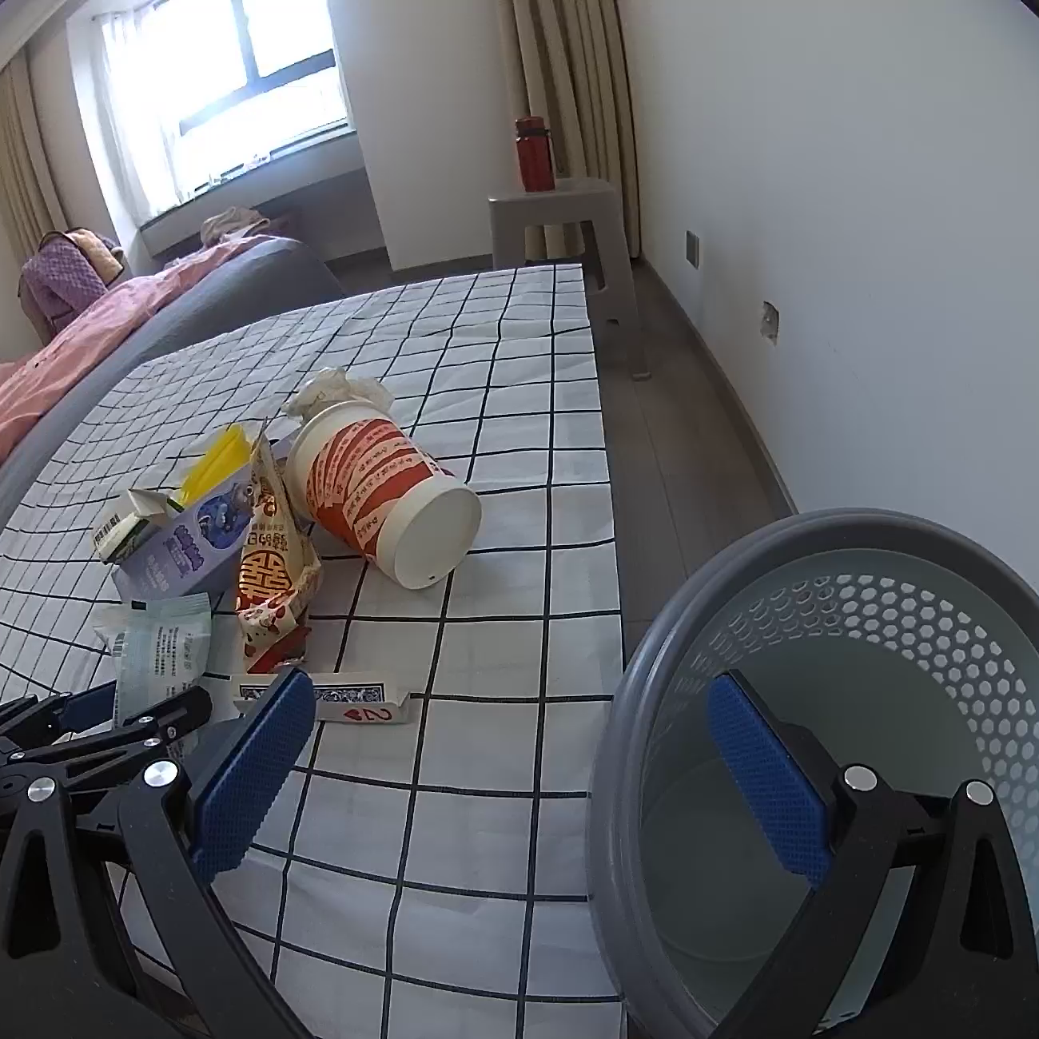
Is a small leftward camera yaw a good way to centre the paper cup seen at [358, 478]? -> yes
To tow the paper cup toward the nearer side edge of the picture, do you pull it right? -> no
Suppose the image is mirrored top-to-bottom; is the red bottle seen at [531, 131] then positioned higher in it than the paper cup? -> no
